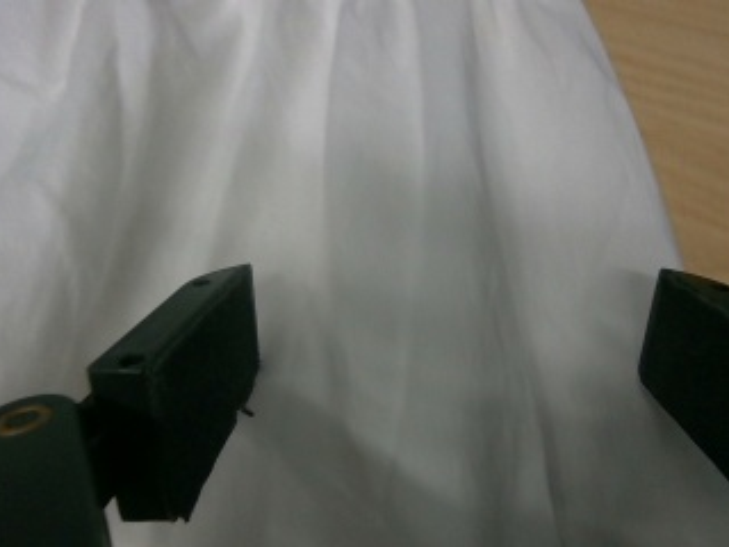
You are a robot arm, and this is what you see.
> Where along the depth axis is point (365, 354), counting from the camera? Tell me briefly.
The camera is separated from point (365, 354) by 11.9cm.
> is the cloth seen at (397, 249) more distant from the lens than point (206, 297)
yes
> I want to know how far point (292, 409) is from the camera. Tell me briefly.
From the lens, point (292, 409) is about 11.3cm away.
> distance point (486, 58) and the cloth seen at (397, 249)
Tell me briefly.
Straight-line distance, point (486, 58) to the cloth seen at (397, 249): 6.3cm.
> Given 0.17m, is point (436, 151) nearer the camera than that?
yes
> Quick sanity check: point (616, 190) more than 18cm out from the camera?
no
